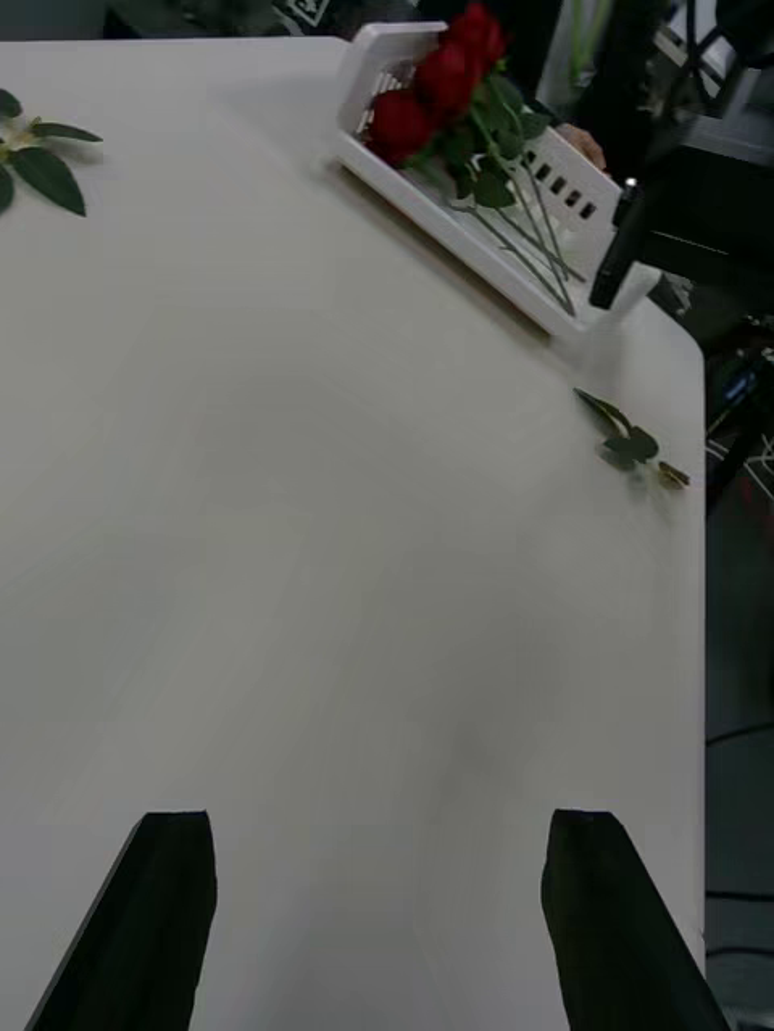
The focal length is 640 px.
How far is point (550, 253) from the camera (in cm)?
83.5
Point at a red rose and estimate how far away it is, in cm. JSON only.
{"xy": [399, 126], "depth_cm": 66.2}
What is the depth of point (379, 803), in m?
0.292
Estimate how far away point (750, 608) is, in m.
2.198
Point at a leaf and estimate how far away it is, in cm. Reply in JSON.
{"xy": [47, 173], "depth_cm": 40.6}
